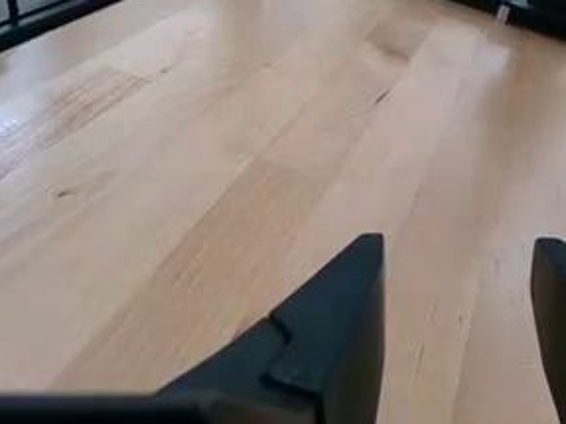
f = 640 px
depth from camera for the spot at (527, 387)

The spot at (527, 387) lies at roughly 10.5 inches from the camera.

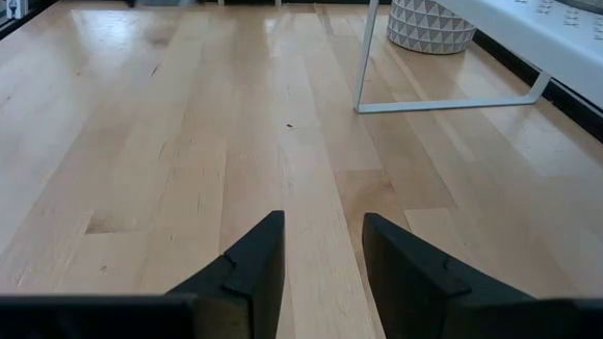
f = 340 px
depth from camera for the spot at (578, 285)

The spot at (578, 285) lies at roughly 8.8 inches from the camera.

